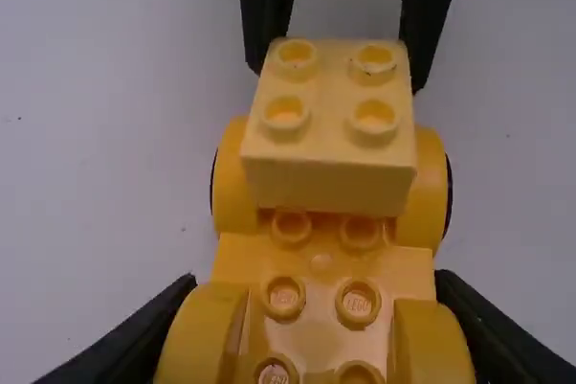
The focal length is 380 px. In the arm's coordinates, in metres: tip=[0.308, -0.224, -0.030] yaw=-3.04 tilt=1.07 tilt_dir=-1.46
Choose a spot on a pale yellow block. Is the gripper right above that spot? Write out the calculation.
Pale yellow block: pixel (329, 130)
Where the gripper would land: (316, 293)
Gap right in the picture ≈ 0.004 m
Gap up in the picture ≈ 0.019 m
Picture right, in the arm's axes = (cos(yaw), sin(yaw)) = (cos(-3.04), sin(-3.04)) = (-0.995, -0.101)
Picture up, in the arm's axes = (-sin(yaw), cos(yaw)) = (0.101, -0.995)
Move = gap right · picture right + gap up · picture up = 0.004 · (-0.995, -0.101) + 0.019 · (0.101, -0.995) = (-0.002, -0.019) m
Goal = tip + move = (0.308, -0.224) + (-0.002, -0.019) = (0.306, -0.243) m
Length of the move = √((-0.002)² + (-0.019)²) = 0.019 m
Lined up (within 0.02 m)? 0.019 < 0.02, so yes
